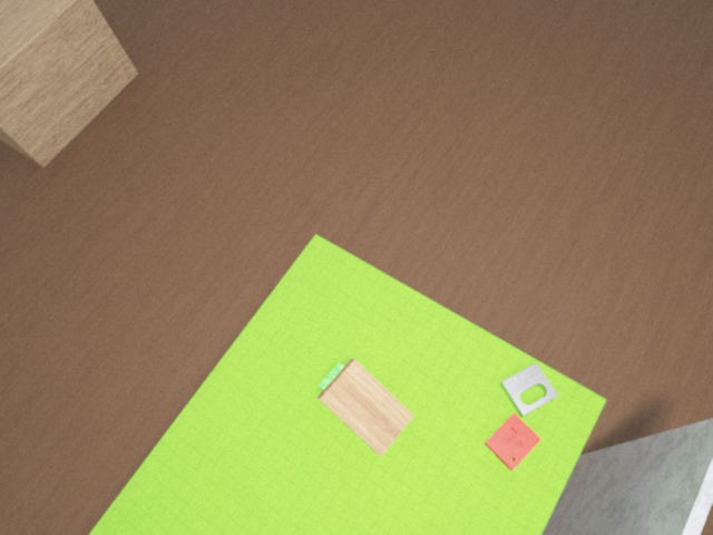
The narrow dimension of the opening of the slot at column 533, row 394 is 2.8 centimetres.
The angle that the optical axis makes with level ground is 66°.
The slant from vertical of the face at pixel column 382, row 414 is 65°.
